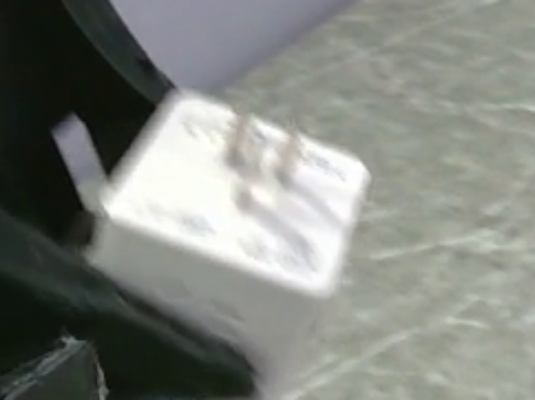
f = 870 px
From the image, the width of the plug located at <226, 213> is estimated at 6.3 cm.
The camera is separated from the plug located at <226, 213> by 22.0 cm.
